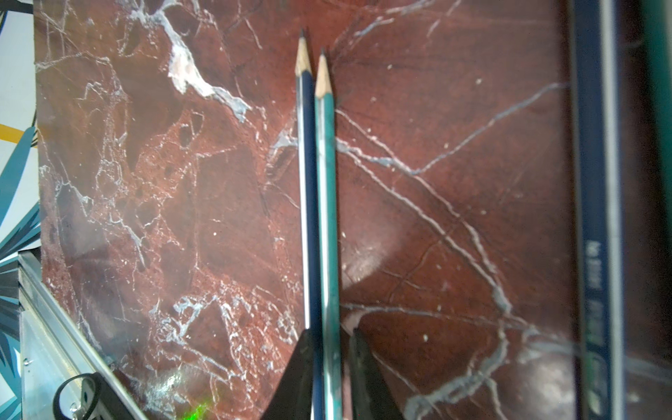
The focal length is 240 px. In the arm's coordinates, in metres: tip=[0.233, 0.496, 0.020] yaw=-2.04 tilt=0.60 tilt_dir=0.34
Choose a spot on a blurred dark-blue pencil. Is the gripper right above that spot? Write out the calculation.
Blurred dark-blue pencil: at (596, 181)
Going straight down, the gripper lands at: (333, 340)
Gap right in the image ≈ 0.072 m
Gap up in the image ≈ 0.059 m
Image right, in the arm's axes = (cos(yaw), sin(yaw)) = (cos(-2.04), sin(-2.04)) = (-0.452, -0.892)
Image up, in the arm's axes = (-sin(yaw), cos(yaw)) = (0.892, -0.452)
Move = gap right * image right + gap up * image up = 0.072 * (-0.452, -0.892) + 0.059 * (0.892, -0.452) = (0.020, -0.091) m
Target = tip + move = (0.233, 0.496) + (0.020, -0.091) = (0.253, 0.405) m
Distance to move = sqrt(0.020^2 + (-0.091)^2) = 0.093 m
Lined up (within 0.02 m)? 0.093 >= 0.02, so no
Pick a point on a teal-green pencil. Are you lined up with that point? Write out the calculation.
Teal-green pencil: at (326, 181)
Going straight down, the gripper lands at: (333, 340)
Gap right in the image ≈ -0.003 m
Gap up in the image ≈ 0.060 m
Image right, in the arm's axes = (cos(yaw), sin(yaw)) = (cos(-2.04), sin(-2.04)) = (-0.452, -0.892)
Image up, in the arm's axes = (-sin(yaw), cos(yaw)) = (0.892, -0.452)
Move = gap right * image right + gap up * image up = -0.003 * (-0.452, -0.892) + 0.060 * (0.892, -0.452) = (0.055, -0.024) m
Target = tip + move = (0.233, 0.496) + (0.055, -0.024) = (0.288, 0.472) m
Distance to move = sqrt(0.055^2 + (-0.024)^2) = 0.060 m
Lined up (within 0.02 m)? 0.060 >= 0.02, so no
